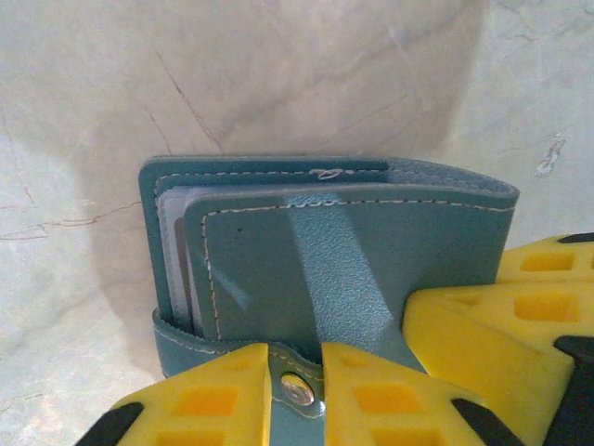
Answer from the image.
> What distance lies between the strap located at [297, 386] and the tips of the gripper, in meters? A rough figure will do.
0.01
